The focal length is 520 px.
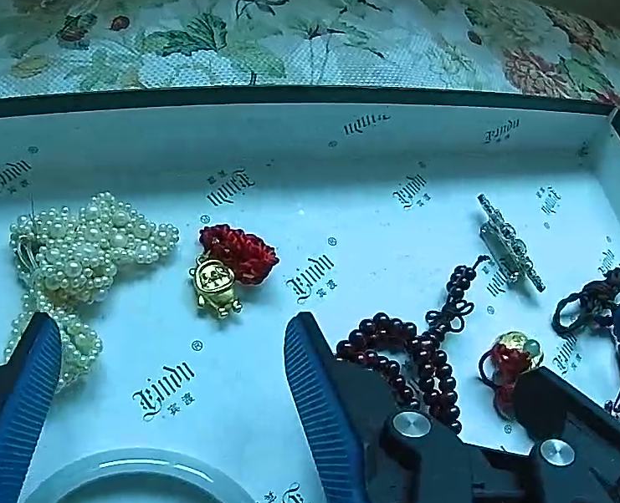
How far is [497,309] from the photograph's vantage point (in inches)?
7.29

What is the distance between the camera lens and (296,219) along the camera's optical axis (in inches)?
7.05

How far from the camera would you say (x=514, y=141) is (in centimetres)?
22.3

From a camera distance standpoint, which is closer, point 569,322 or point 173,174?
point 173,174

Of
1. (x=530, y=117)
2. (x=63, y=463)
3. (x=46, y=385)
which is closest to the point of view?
(x=46, y=385)

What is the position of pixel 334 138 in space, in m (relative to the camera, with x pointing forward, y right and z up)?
(0.186, 0.010, 0.041)

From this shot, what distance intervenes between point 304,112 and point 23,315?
111 mm

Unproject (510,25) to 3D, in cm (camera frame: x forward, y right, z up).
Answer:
(35.0, 16.4, 16.4)

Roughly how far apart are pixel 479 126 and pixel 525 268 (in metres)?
0.06

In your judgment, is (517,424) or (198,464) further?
(517,424)

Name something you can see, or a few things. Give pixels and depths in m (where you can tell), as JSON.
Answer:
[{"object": "white printed tray", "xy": [91, 152], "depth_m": 0.155}, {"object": "pearl necklace", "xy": [83, 248]}]

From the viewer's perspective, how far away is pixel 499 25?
0.34 m

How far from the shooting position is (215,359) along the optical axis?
5.77 inches

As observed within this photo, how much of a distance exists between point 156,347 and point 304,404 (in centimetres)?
5.4

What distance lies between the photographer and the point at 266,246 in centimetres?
15.8

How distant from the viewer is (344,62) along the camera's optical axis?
0.24m

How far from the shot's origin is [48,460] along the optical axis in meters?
0.12
